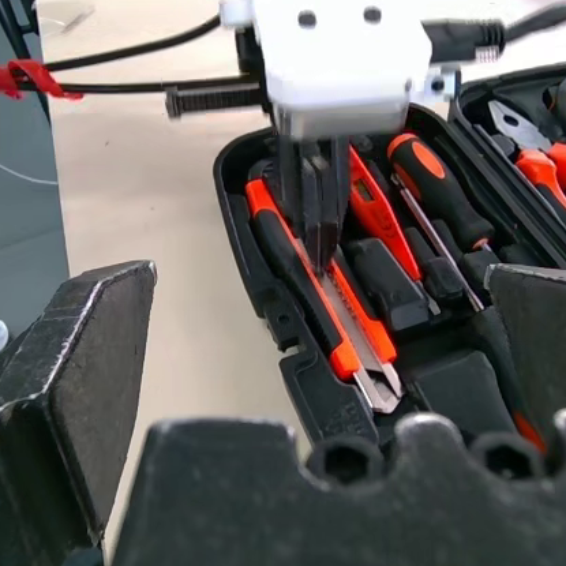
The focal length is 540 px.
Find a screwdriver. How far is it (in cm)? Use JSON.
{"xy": [419, 167], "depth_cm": 29.5}
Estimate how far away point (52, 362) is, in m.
0.064
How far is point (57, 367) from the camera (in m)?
0.063
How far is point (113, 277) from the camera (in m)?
0.084
